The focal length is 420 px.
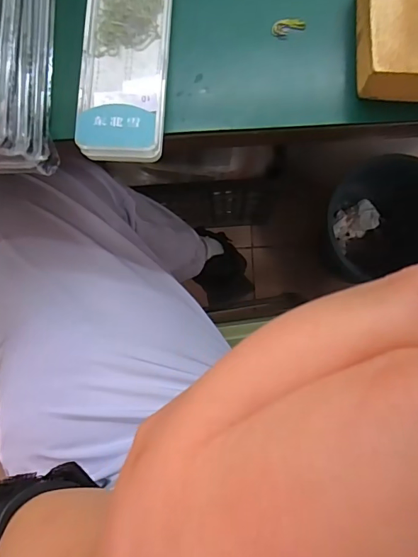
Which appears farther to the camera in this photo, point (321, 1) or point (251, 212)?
point (251, 212)

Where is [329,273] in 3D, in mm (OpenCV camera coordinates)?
(267, -12, 935)

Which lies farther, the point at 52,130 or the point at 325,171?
the point at 325,171

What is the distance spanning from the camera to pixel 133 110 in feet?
0.918

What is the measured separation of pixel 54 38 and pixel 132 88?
71 millimetres

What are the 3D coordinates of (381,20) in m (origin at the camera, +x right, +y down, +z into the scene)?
(0.106, -0.159, 0.260)

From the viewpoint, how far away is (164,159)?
76.2 cm

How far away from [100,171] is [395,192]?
0.616m

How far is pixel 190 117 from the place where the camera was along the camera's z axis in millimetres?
298

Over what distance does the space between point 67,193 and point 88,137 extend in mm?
167

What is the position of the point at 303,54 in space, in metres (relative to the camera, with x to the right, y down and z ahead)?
(0.067, -0.159, 0.298)

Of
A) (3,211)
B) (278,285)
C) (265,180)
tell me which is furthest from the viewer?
(278,285)

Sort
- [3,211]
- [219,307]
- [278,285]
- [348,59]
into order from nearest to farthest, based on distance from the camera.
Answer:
[348,59]
[3,211]
[219,307]
[278,285]

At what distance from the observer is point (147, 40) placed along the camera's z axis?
29.8 cm

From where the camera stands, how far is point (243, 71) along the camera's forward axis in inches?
11.90

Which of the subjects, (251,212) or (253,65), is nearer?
(253,65)

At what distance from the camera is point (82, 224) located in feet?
1.326

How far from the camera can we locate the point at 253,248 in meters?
0.981

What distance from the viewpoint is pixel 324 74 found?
0.964 ft

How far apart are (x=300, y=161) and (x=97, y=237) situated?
630mm

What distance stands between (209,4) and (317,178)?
64.4 cm

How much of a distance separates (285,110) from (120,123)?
0.114 metres

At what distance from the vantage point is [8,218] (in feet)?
1.323
